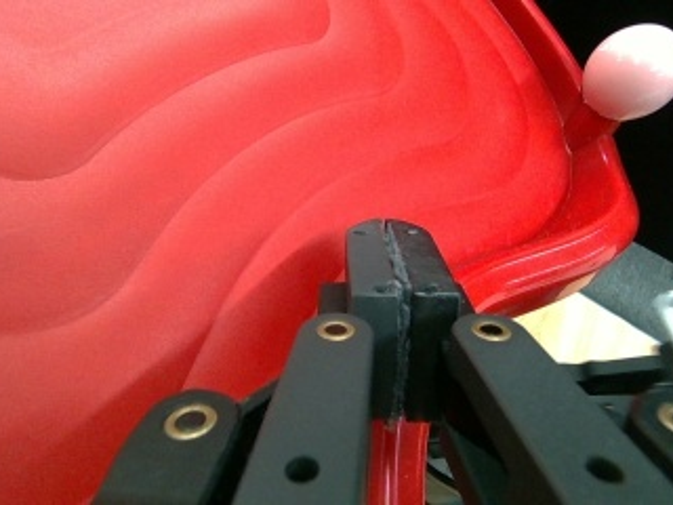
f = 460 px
Query: How far from the camera would you say pixel column 396, row 346 is?
Result: 3.2 inches
Query: Locate the pink knob and estimate the distance from the camera (inches).
Result: column 636, row 72, 5.7 inches
Query: What distance is there between pixel column 318, row 371 and pixel column 625, row 283?
Result: 63.0 inches
